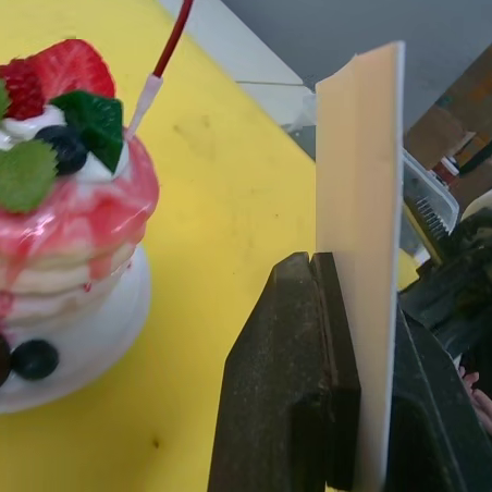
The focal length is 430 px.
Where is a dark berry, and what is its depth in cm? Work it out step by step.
Pixel: (35, 358)
Edges: (35, 340), (35, 379)
Span in pixels = 379 - 340 = 39 px
Actual span ~ 1.3 cm
Distance from the camera = focal length * actual span / span in pixels = 430 * 1.3 / 39 = 14.3 cm
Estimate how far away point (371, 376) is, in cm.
5.8
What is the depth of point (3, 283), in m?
0.12
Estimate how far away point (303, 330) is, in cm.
6.3
